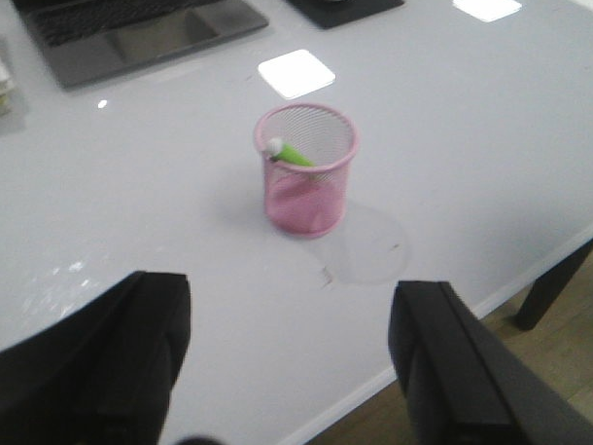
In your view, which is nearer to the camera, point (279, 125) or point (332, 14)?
point (279, 125)

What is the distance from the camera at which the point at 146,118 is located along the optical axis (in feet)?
1.829

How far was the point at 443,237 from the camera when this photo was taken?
18.36 inches

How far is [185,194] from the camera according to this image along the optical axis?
489 mm

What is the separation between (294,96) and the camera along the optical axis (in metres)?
0.588

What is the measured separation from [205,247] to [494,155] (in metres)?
0.334

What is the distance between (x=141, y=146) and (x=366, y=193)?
25.4cm

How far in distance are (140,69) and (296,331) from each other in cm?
41.0

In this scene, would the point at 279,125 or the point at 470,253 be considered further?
the point at 470,253

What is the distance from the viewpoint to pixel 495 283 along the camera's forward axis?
1.433ft

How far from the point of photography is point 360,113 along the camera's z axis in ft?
1.878

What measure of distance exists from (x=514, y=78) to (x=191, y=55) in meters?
0.431

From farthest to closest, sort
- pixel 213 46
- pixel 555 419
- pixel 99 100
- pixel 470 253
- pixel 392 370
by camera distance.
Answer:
pixel 213 46 > pixel 99 100 > pixel 470 253 > pixel 392 370 > pixel 555 419

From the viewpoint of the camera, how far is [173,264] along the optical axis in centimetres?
43.9

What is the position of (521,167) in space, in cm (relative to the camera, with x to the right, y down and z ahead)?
(24.7, -6.0, 52.6)

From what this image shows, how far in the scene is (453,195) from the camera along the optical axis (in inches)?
19.62

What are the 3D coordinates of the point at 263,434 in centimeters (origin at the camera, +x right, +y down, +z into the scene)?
(-2.4, 15.4, 35.7)

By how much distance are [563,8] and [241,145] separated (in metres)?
0.580

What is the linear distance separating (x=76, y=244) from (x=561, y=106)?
1.894ft

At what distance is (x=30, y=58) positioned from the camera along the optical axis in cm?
62.4

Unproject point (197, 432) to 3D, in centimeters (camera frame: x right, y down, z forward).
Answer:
(-7.2, 15.2, 35.6)

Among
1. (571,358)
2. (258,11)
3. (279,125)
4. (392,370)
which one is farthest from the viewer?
(571,358)

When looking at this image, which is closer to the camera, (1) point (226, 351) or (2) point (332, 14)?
(1) point (226, 351)
